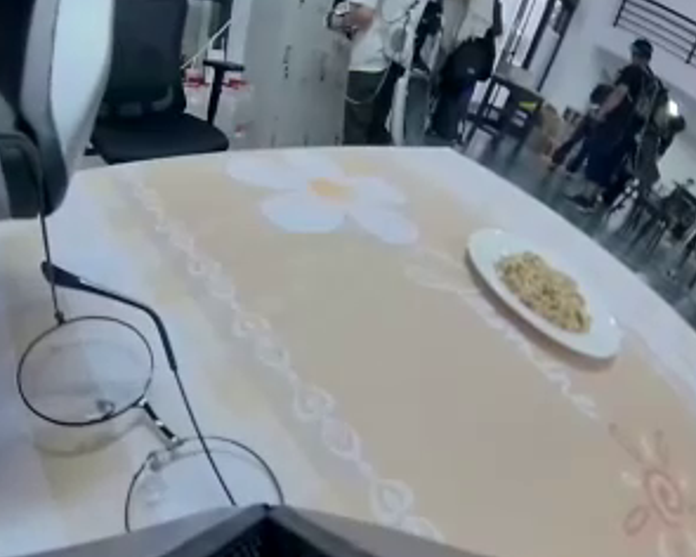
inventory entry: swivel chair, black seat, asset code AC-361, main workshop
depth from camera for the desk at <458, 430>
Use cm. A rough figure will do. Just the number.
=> 16
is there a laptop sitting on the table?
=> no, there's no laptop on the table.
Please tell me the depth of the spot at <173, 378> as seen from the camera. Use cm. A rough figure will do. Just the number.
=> 13
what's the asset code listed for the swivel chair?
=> AC-361
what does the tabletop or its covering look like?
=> it's tan and white with a flower pattern on it.
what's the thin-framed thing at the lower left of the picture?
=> a pair of glasses
